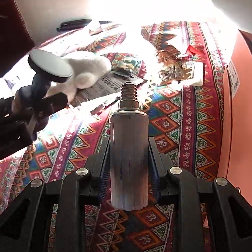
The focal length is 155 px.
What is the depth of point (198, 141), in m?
0.223
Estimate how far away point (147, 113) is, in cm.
27.9
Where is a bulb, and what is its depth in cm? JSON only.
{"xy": [128, 154], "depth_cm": 10.1}
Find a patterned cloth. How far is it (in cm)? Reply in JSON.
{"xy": [167, 114], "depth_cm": 26.9}
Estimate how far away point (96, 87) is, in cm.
34.5
